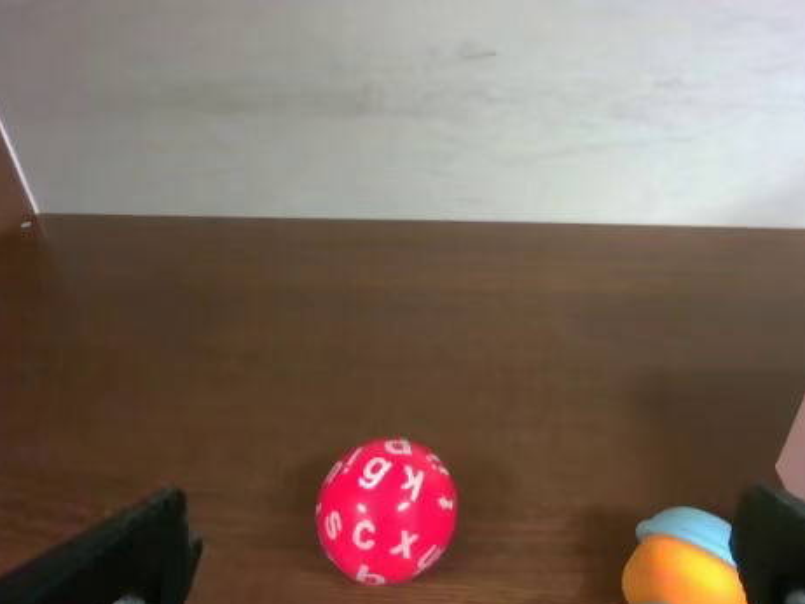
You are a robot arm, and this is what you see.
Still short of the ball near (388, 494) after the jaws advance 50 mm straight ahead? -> Yes
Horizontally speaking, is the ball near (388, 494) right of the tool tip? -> No
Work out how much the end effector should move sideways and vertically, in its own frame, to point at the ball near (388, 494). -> 34 mm to the left and 101 mm down
